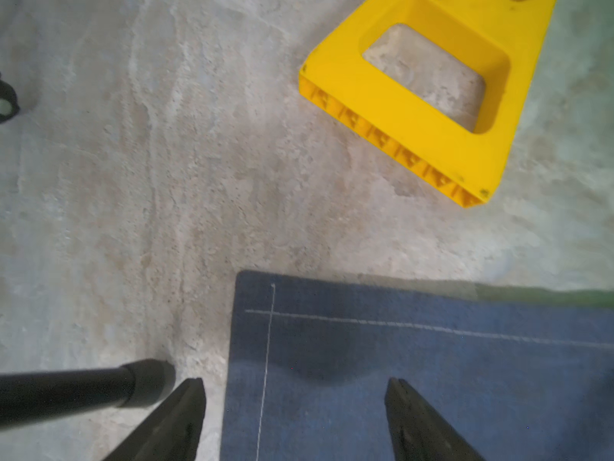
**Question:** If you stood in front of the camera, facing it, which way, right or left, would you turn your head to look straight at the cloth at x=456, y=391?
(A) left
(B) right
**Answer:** (A) left

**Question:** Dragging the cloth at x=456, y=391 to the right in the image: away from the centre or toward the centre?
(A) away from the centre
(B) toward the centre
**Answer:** (A) away from the centre

